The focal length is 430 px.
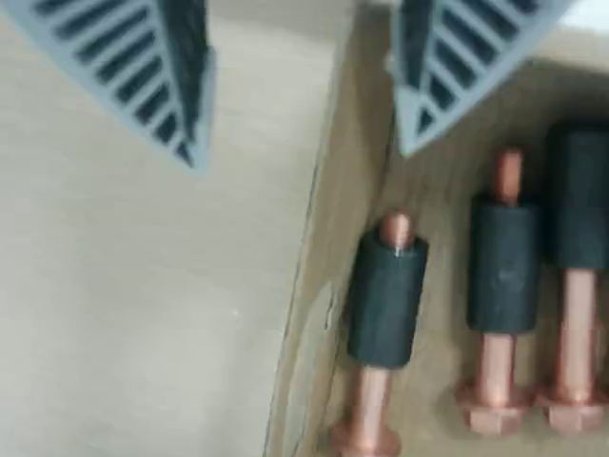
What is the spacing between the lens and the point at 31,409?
0.197 metres

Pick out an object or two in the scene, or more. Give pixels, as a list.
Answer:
- black sleeve (385, 305)

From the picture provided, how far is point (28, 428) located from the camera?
7.68 inches
